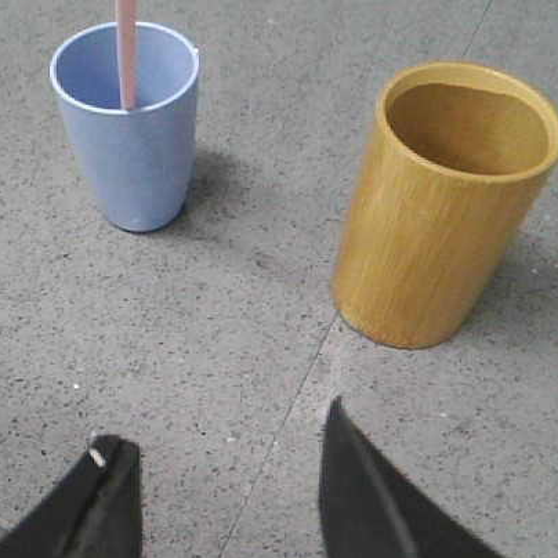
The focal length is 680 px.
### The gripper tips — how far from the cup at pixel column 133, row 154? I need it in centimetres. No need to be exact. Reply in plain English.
The Euclidean distance from the gripper fingertips to the cup at pixel column 133, row 154 is 27 cm.

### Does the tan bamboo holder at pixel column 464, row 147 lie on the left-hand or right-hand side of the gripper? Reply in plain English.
To bring the tool in line with the tan bamboo holder at pixel column 464, row 147, nudge it right.

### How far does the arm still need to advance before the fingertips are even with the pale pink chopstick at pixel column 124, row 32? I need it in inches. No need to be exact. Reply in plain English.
The fingertips would draw level with the pale pink chopstick at pixel column 124, row 32 after a forward move of 8 in.

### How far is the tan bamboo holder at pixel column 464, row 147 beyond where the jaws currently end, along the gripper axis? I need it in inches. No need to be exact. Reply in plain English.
To be level with the tan bamboo holder at pixel column 464, row 147, the gripper must still advance 10 in.

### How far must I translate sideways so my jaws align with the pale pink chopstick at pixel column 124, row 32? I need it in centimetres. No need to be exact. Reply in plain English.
The lateral offset of the pale pink chopstick at pixel column 124, row 32 from the gripper fingertips is 4 cm left.

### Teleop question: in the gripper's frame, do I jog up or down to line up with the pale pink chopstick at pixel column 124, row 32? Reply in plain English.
For pointing at the pale pink chopstick at pixel column 124, row 32, the required vertical shift in the gripper's frame is up.

